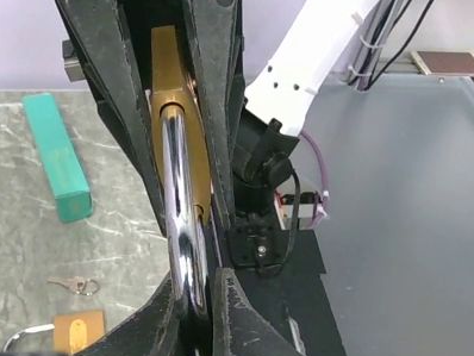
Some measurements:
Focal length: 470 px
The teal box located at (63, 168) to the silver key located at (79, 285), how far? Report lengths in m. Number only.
0.141
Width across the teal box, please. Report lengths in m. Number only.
0.039
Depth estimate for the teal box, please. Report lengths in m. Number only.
0.551
